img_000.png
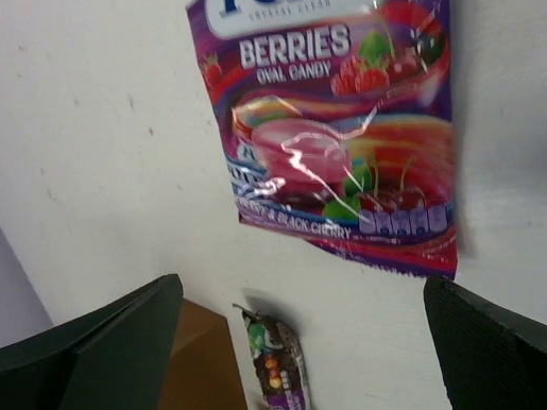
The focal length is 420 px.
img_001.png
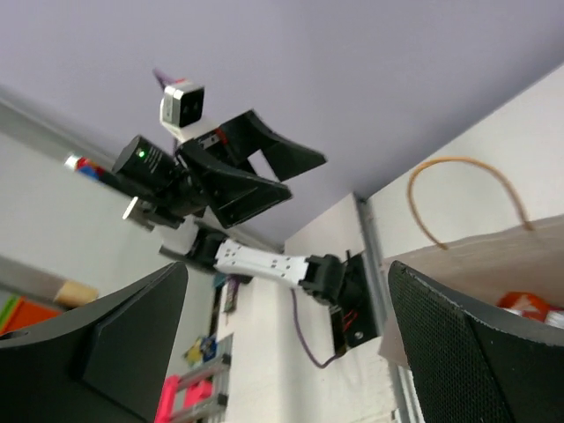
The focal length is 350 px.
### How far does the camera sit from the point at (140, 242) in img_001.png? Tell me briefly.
Maybe 93.5 in.

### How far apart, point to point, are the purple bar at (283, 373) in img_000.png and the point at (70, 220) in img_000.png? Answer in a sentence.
The distance is about 13.5 in.

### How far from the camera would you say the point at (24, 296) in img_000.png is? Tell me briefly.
31.2 in or so.

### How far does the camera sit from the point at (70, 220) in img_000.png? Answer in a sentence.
The camera is 20.3 in from the point at (70, 220) in img_000.png.

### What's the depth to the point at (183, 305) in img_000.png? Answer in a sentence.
That's 15.6 in.

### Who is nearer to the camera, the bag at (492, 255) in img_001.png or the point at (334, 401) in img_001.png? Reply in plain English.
The bag at (492, 255) in img_001.png, by the look of it.

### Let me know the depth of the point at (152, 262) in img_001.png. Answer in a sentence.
The point at (152, 262) in img_001.png sits about 93.2 in away.

